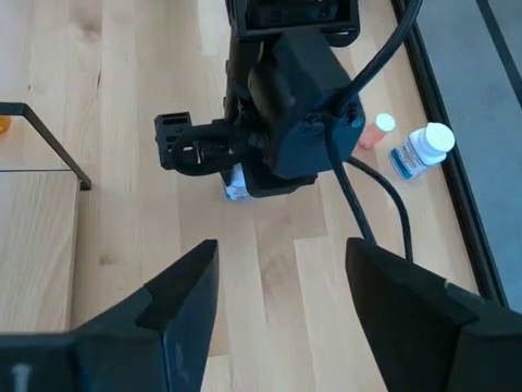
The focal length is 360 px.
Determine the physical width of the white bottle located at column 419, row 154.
49 mm

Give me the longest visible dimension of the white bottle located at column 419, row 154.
86 mm

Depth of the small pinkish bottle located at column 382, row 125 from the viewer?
454 mm

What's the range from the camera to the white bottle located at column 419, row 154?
451 mm

